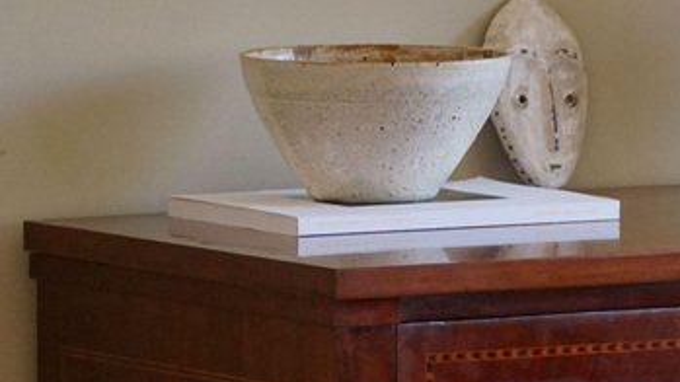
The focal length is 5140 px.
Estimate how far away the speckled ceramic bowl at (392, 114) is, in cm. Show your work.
Opposite edges: (241, 69), (510, 69)
Real size: about 18.9 cm
Size in pixels = 510 - 241 = 269 px
Distance from the camera = focal length * real size / size in pixels = 5140 * 18.9 / 269 = 361.1 cm
